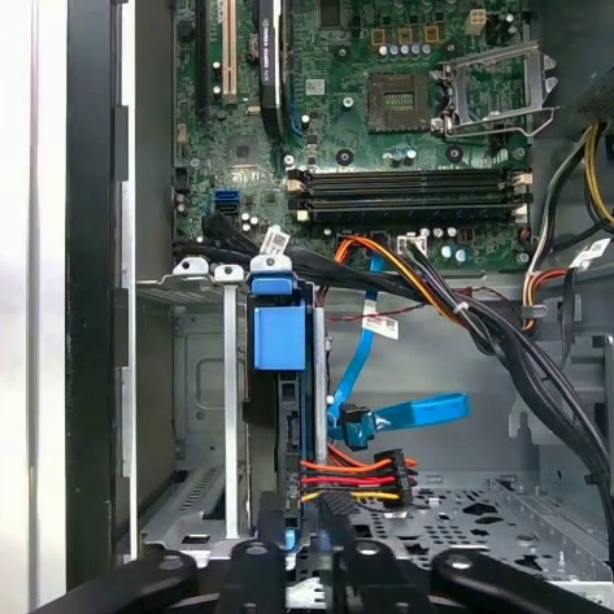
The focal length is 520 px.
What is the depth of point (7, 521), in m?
0.384
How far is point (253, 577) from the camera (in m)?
0.101
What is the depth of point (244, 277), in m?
0.218
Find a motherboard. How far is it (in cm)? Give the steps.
Position in the image: (326, 113)
Endpoints: (175, 136), (527, 136)
Span in pixels = 527 - 175 = 352 px
True span ≈ 24.1 cm
Distance from the camera = focal length × true span / span in pixels = 520 × 24.1 / 352 = 35.6 cm
